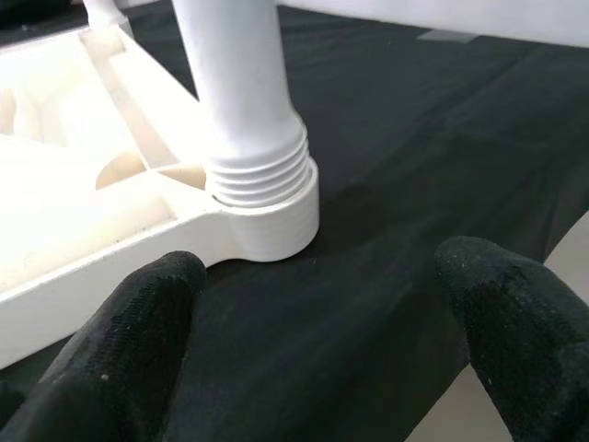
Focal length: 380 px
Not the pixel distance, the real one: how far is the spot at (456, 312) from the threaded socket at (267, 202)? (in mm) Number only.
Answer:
111
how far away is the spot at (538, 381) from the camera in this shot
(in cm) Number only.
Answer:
6.4
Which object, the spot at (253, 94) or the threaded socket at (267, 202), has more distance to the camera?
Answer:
threaded socket at (267, 202)
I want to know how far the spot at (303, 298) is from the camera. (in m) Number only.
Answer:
0.198
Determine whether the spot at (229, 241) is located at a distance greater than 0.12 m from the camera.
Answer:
yes
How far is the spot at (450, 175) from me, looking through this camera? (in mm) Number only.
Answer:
255
